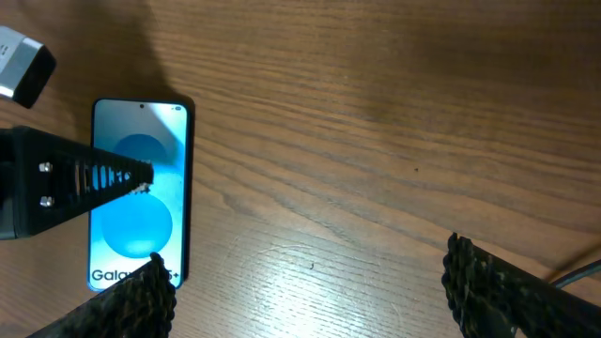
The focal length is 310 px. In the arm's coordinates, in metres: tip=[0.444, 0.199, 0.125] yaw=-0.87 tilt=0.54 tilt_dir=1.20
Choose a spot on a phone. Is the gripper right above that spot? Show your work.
Phone: pixel (141, 128)
Going straight down, the gripper lands at: (348, 223)
Gap right in the image ≈ -0.166 m
Gap up in the image ≈ 0.072 m
Image right, in the arm's axes = (cos(yaw), sin(yaw)) = (cos(-0.87), sin(-0.87)) = (0.645, -0.764)
Image up, in the arm's axes = (-sin(yaw), cos(yaw)) = (0.764, 0.645)
Move = gap right · image right + gap up · image up = -0.166 · (0.645, -0.764) + 0.072 · (0.764, 0.645) = (-0.052, 0.173) m
Goal = tip + move = (0.444, 0.199) + (-0.052, 0.173) = (0.392, 0.372) m
Distance to move = √((-0.052)² + 0.173²) = 0.181 m
Lined up (within 0.02 m)? 0.181 ≥ 0.02, so no
